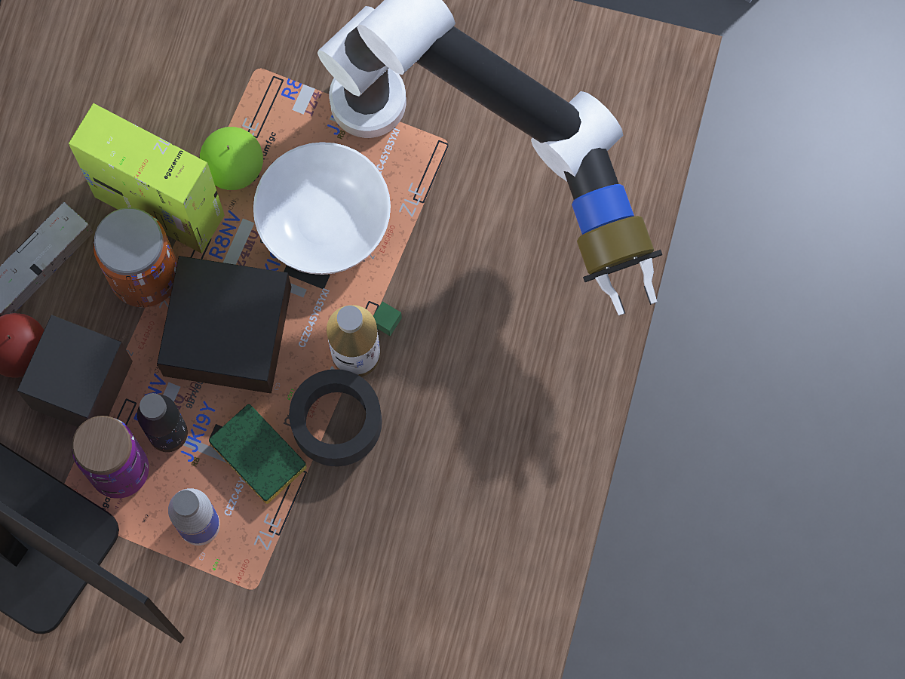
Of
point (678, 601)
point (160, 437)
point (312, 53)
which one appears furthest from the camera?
point (678, 601)

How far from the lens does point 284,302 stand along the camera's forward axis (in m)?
2.903

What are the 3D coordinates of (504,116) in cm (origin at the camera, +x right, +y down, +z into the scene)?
(6.0, -25.5, 269.6)

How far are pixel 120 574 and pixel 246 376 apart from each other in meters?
0.285

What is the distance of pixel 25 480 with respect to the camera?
9.446ft

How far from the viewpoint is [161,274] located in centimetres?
285.2

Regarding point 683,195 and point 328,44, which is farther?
point 683,195

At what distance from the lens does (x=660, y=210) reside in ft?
9.754

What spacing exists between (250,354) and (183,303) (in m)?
0.105

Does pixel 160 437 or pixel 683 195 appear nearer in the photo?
pixel 160 437

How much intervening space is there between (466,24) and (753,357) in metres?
0.825

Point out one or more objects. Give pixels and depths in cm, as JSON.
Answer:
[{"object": "box", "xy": [224, 324], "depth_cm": 287.0}, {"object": "bottle", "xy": [162, 422], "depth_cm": 278.0}]

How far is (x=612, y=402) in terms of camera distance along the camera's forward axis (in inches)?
114.62

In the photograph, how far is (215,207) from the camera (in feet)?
9.551

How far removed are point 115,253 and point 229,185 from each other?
0.200m

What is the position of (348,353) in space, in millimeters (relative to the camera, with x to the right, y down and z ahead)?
(-124, 17, 2803)

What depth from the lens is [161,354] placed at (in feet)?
9.386

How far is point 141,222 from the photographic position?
110.81 inches
